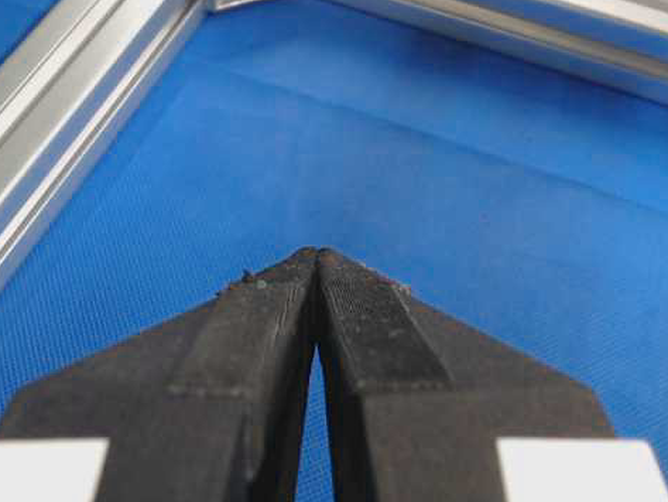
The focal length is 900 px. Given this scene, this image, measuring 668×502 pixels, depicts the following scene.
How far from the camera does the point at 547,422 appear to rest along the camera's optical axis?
73 mm

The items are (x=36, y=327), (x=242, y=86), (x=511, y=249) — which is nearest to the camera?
(x=36, y=327)

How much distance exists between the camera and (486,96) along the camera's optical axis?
28.8 centimetres

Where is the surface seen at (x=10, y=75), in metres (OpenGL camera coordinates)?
(-0.092, 0.050, -0.251)

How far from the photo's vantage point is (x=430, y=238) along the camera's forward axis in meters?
0.254

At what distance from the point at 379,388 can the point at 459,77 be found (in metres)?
0.226

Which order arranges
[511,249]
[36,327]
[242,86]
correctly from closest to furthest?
[36,327] < [511,249] < [242,86]

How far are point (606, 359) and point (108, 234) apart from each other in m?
0.137

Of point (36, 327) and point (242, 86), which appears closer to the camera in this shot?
point (36, 327)

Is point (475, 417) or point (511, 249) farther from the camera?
point (511, 249)

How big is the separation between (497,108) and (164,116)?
0.104m

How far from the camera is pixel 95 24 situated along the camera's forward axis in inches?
10.46

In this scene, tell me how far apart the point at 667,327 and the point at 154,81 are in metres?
0.166

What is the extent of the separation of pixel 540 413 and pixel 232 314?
43 mm

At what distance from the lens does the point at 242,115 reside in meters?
0.276

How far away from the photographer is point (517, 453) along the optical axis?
7.0 cm

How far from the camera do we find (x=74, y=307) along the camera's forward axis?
23.2cm

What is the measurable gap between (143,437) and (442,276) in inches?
7.15

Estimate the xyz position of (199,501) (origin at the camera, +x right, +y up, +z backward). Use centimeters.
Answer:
(-1.0, -1.8, -6.5)

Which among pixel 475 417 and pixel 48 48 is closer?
pixel 475 417

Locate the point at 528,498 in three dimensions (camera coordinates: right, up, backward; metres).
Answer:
(0.014, -0.018, -0.066)

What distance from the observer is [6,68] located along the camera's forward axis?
0.253 metres

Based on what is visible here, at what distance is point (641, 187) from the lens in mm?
271
